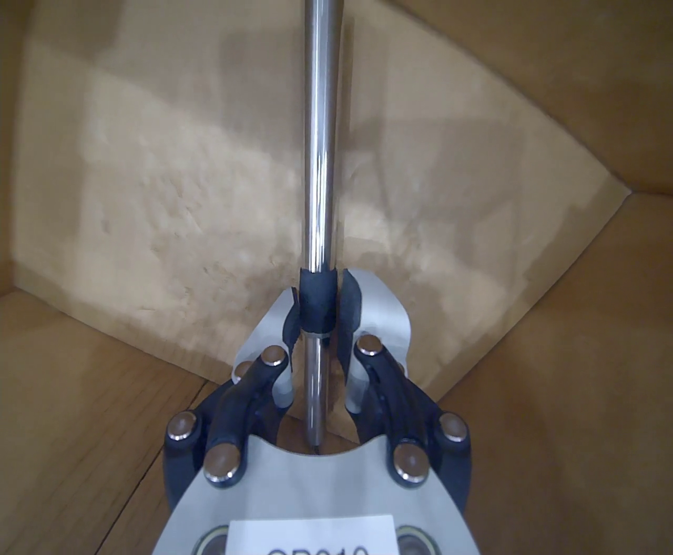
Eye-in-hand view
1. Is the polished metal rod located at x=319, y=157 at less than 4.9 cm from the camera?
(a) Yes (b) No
b
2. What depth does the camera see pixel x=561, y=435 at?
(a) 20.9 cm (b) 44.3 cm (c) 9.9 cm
c
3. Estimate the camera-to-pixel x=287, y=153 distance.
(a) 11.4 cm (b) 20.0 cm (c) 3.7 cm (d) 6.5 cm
a
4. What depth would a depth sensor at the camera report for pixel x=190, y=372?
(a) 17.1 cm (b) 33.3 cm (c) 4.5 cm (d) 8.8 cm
a
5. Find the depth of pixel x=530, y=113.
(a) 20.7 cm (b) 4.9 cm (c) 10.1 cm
c
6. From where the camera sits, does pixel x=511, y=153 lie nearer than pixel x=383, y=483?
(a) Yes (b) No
b
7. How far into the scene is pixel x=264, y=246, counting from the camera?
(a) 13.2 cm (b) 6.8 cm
a
